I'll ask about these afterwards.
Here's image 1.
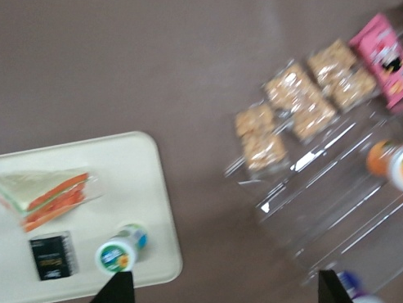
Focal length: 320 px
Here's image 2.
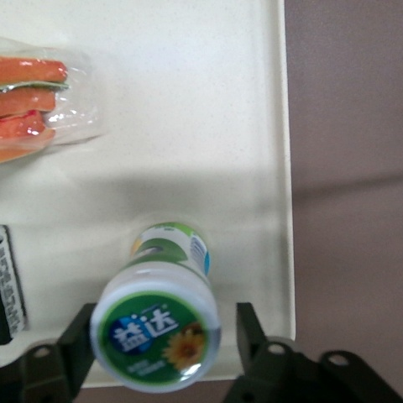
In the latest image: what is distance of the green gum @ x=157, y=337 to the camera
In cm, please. About 12.9 centimeters from the camera.
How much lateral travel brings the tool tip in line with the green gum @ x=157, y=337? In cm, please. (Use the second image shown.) About 0.4 centimeters to the left.
